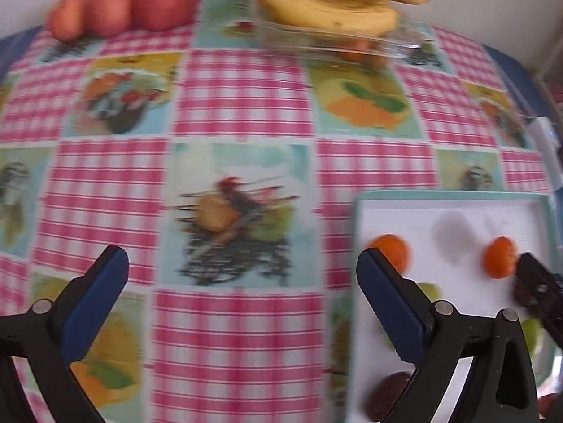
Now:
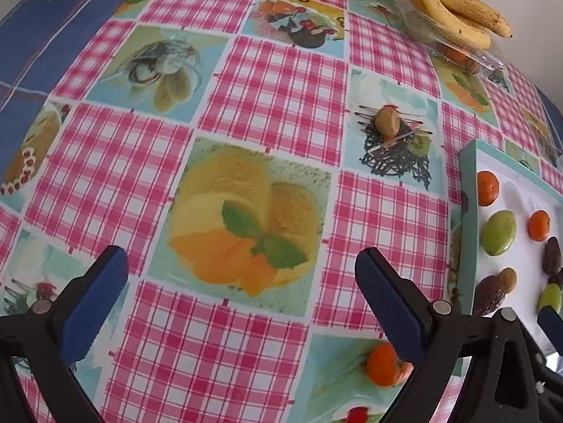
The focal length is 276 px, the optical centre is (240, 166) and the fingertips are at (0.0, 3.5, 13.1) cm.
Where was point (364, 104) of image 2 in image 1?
[187, 190]
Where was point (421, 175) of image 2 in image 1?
[275, 268]
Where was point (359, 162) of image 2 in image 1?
[177, 274]
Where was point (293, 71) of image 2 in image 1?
[106, 172]
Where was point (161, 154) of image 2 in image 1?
[13, 290]
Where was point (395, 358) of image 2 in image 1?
out of view
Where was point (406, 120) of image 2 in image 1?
[253, 193]
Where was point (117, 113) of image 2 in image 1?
out of view
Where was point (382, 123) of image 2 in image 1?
[207, 214]
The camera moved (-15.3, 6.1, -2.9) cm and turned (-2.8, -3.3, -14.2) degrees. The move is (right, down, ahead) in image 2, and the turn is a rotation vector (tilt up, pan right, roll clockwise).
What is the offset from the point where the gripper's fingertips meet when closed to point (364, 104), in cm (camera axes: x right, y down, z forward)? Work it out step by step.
Match in image 1: (187, 190)
Lens distortion: too large to triangulate
Depth by eye ≈ 24.6 cm
Right of the camera ≈ 12.2 cm
Down from the camera ≈ -6.1 cm
Offset = (right, down, depth) - fingertips = (12.2, -6.1, 24.6) - (0.0, 3.5, 13.1) = (12.2, -9.6, 11.5) cm
Between the fingers? no
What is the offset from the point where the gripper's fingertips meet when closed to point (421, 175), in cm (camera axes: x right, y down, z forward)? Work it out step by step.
Match in image 1: (275, 268)
Lens distortion: too large to triangulate
Depth by eye ≈ 21.8 cm
Right of the camera ≈ 17.0 cm
Down from the camera ≈ 0.8 cm
Offset = (right, down, depth) - fingertips = (17.0, 0.8, 21.8) - (0.0, 3.5, 13.1) = (17.0, -2.7, 8.7) cm
Between the fingers? no
